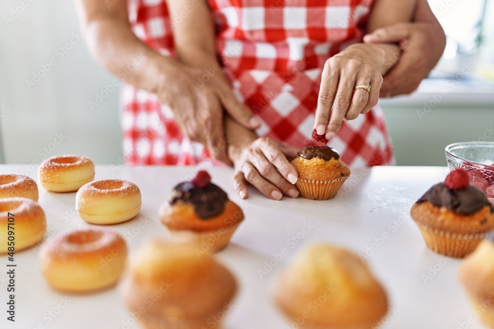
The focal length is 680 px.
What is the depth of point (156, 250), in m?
0.51
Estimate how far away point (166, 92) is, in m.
0.90
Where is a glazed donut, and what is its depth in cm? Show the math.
Position in the image: (84, 260)
Opposite edges: (41, 267), (126, 252)
Apparent span = sqrt((126 - 41)^2 + (267 - 252)^2) = 86 px
Physical span: about 7.4 cm
Depth = focal length * physical span / apparent span = 680 * 7.4 / 86 = 58.5 cm
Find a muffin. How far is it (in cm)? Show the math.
Position in the image: (202, 212)
Opposite edges: (171, 194), (233, 232)
Apparent span = sqrt((233 - 171)^2 + (232 - 194)^2) = 73 px
Physical span: about 6.8 cm
Depth = focal length * physical span / apparent span = 680 * 6.8 / 73 = 63.3 cm
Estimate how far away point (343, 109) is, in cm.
74.6
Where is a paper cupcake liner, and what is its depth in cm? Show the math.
Position in the image: (212, 238)
Opposite edges: (170, 232), (232, 235)
Apparent span = sqrt((232 - 170)^2 + (235 - 232)^2) = 62 px
Physical span: about 5.8 cm
Depth = focal length * physical span / apparent span = 680 * 5.8 / 62 = 63.6 cm
